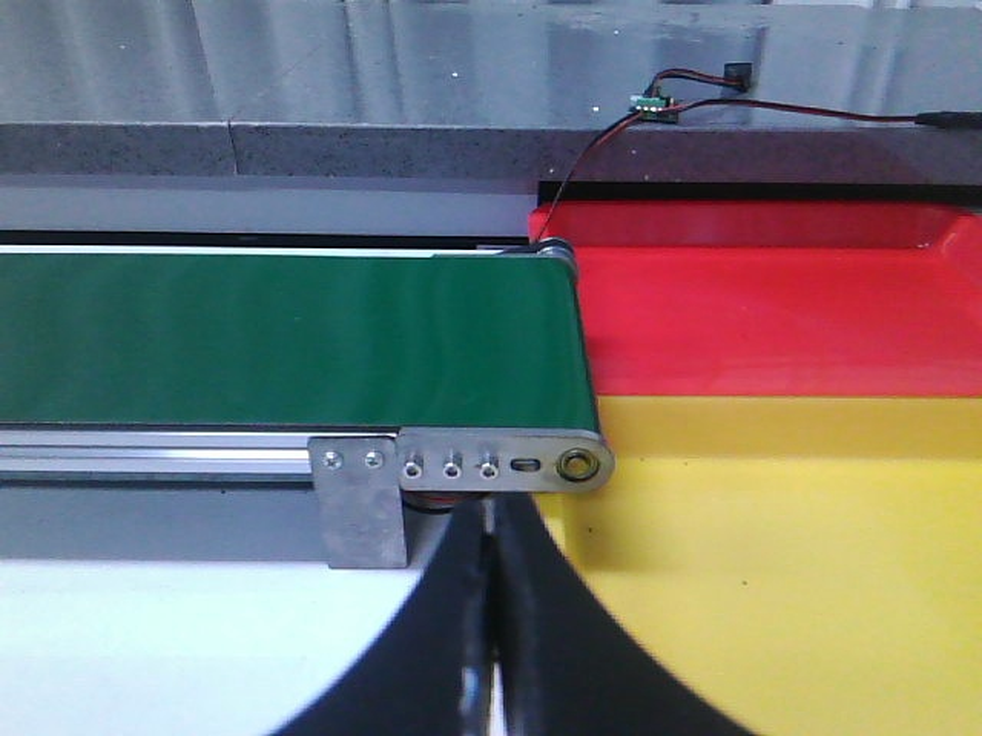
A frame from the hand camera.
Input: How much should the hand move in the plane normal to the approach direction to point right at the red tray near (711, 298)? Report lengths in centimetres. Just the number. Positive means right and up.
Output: 14.6, -7.6
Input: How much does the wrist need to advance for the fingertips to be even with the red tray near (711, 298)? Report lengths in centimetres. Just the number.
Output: 39.7
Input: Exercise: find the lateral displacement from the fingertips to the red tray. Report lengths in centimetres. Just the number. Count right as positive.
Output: 14.6
